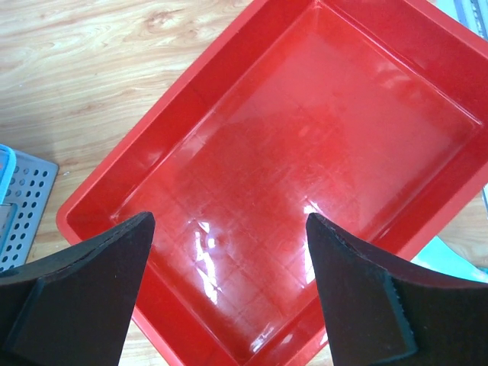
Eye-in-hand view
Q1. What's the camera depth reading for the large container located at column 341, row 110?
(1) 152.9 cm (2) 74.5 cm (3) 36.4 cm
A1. 3

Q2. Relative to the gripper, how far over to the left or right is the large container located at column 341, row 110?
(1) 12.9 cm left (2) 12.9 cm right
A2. 2

